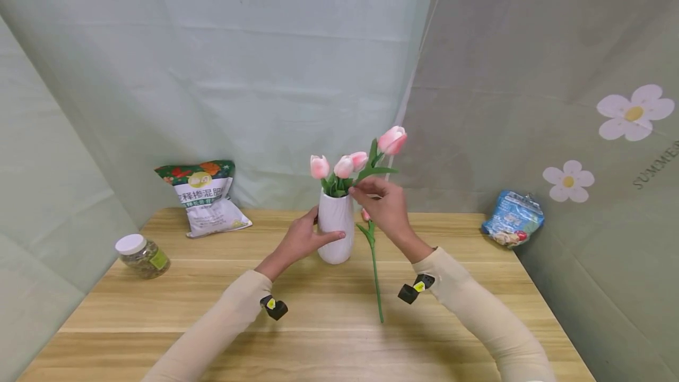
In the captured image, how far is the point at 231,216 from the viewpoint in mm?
660

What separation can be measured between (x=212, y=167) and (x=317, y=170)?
0.370 metres

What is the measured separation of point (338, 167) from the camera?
0.405m

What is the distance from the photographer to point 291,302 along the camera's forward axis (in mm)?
530

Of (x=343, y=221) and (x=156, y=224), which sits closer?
(x=343, y=221)

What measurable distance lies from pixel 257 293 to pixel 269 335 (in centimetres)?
15.6

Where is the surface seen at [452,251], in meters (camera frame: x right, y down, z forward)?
(0.275, 0.178, 0.672)

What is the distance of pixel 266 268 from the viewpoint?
432mm

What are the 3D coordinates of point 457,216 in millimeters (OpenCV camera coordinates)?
(337, 86, 782)

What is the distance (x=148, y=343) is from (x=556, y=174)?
0.953m

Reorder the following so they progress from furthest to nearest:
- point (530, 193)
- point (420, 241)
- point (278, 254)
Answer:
point (530, 193), point (278, 254), point (420, 241)

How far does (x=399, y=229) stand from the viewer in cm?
39.9

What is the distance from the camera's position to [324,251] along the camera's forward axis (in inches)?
22.07

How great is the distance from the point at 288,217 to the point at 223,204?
0.177 metres

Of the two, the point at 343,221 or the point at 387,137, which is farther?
the point at 343,221

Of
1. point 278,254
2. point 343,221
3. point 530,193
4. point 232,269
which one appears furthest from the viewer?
point 530,193

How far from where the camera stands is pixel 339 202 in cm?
46.4

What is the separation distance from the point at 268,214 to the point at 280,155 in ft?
0.722

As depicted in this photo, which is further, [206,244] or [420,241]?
[206,244]

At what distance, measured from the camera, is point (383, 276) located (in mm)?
597

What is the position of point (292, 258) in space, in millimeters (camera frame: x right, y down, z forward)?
(-103, 135, 453)

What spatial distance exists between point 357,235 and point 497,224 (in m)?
0.384

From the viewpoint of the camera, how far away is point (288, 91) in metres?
0.514
